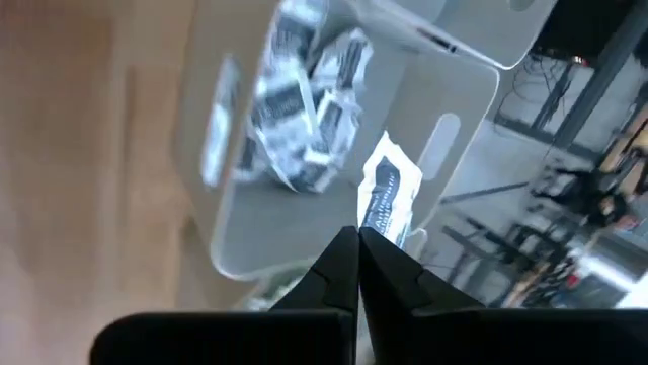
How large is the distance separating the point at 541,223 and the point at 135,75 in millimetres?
4067

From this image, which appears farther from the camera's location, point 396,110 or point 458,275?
point 458,275

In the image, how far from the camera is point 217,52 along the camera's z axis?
5.40 inches

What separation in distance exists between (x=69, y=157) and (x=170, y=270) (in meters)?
0.11

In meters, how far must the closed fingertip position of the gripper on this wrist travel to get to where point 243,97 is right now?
0.07

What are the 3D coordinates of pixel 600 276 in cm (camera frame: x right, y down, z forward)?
(272.8, 92.1, 327.8)

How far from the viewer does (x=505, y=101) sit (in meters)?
2.71

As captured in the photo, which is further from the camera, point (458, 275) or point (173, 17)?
point (458, 275)

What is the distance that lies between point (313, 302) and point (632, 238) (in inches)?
164.47

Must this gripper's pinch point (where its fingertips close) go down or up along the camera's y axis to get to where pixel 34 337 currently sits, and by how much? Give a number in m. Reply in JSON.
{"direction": "down", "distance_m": 0.076}

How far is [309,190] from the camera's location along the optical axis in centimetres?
26.4

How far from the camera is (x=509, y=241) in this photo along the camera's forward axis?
11.137 ft

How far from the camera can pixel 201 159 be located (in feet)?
0.49

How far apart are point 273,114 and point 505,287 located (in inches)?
131.52

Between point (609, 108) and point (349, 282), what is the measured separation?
3.03 meters

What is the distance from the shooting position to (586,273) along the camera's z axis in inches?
129.77

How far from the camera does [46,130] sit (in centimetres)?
15.3

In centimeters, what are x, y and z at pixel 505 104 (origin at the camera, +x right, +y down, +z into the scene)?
(146.0, -66.0, 271.6)

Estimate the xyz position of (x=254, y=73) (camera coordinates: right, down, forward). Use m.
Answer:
(-0.026, -0.038, 0.114)

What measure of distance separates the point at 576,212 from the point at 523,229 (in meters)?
0.51

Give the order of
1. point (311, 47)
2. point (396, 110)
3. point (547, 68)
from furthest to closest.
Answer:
point (547, 68)
point (396, 110)
point (311, 47)

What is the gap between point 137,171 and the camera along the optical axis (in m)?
0.19

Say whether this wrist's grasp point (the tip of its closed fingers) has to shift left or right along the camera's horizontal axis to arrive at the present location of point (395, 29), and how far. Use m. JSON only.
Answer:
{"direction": "right", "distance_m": 0.030}

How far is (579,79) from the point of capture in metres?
2.36

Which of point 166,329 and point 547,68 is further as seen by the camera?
point 547,68

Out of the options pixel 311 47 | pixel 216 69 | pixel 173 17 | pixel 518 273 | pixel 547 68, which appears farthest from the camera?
pixel 518 273

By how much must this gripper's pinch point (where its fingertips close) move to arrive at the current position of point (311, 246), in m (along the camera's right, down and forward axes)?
(-0.022, 0.021, 0.098)
